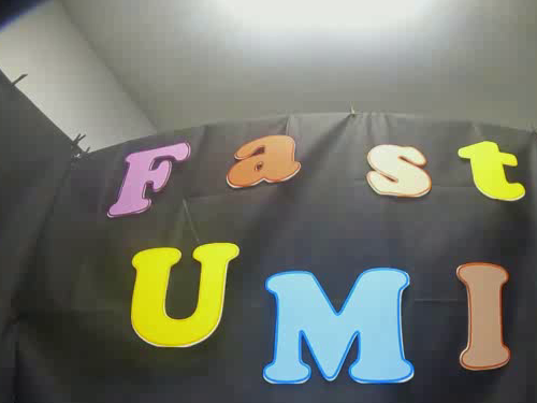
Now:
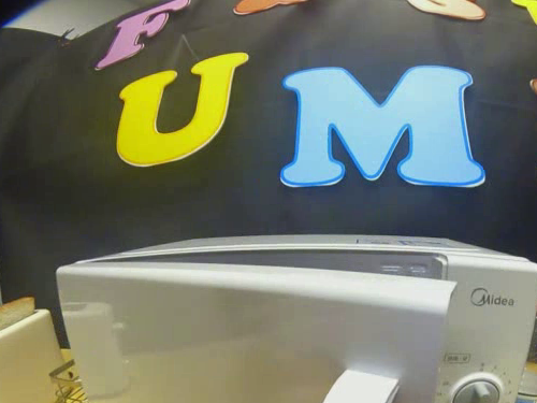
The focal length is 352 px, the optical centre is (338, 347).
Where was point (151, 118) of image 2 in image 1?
[161, 299]
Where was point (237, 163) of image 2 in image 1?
[231, 354]
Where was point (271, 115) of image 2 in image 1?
[256, 315]
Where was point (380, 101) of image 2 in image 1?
[338, 309]
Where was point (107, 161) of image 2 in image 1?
[123, 328]
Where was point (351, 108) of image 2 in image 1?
[316, 314]
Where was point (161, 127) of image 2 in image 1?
[170, 311]
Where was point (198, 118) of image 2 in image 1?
[200, 310]
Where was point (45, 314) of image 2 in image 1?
out of view
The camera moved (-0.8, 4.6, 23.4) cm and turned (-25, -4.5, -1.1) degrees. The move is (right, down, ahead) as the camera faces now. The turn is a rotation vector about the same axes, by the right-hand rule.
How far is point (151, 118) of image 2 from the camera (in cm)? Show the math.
Same point in image 1: (161, 299)
Lens distortion: too large to triangulate
Depth ≈ 50.8 cm
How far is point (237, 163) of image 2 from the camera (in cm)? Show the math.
Same point in image 1: (231, 354)
Lens distortion: too large to triangulate
Depth ≈ 54.8 cm
